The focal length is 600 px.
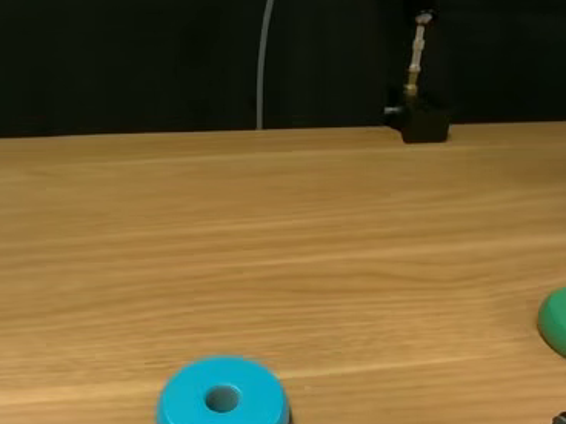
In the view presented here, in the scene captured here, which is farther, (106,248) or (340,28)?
(340,28)

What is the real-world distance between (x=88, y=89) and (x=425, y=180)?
0.380m

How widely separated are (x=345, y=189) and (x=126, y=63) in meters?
0.305

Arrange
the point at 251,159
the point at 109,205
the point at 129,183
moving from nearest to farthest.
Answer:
the point at 109,205 → the point at 129,183 → the point at 251,159

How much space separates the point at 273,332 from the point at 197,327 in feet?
0.143

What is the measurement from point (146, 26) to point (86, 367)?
1.450 ft

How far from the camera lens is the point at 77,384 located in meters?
0.299

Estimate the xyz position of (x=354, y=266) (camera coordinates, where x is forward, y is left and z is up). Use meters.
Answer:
(0.411, -0.048, -0.037)

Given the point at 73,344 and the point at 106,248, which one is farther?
the point at 106,248

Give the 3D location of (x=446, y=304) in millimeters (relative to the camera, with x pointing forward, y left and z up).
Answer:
(378, -101, -58)

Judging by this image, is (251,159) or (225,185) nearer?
(225,185)

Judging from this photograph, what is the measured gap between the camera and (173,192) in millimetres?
491

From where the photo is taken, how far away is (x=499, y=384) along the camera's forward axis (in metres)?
0.319

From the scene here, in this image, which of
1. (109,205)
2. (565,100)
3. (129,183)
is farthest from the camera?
(565,100)

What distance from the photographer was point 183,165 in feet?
1.765

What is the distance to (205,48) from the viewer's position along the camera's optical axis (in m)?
0.671

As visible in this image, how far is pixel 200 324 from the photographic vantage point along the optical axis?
346 mm

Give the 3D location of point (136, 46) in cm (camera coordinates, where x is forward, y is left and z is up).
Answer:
(65.4, 16.0, 18.0)

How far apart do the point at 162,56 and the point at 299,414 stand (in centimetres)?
48.3

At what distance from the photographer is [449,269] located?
41.4 centimetres

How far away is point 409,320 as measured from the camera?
14.29 inches

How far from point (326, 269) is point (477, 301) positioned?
0.097 metres

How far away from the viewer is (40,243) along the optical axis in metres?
0.413
